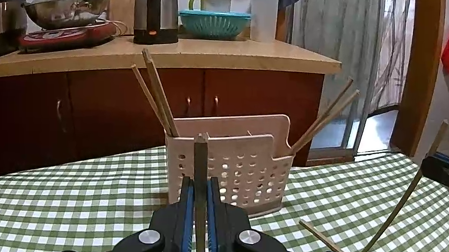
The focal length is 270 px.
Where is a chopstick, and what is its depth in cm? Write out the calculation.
Position in the image: (161, 100)
Opposite edges: (143, 49), (174, 137)
Size in the image = sqrt((174 - 143)**2 + (137 - 49)**2) = 93 px
Physical size ~ 11.0 cm
Depth = focal length * physical size / size in the image = 270 * 11.0 / 93 = 31.9 cm
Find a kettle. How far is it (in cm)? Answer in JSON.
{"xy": [156, 10], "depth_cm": 74.3}
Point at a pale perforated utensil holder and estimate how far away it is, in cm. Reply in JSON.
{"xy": [249, 158], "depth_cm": 34.3}
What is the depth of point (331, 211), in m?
0.396
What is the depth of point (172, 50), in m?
0.686
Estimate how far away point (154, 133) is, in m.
0.734
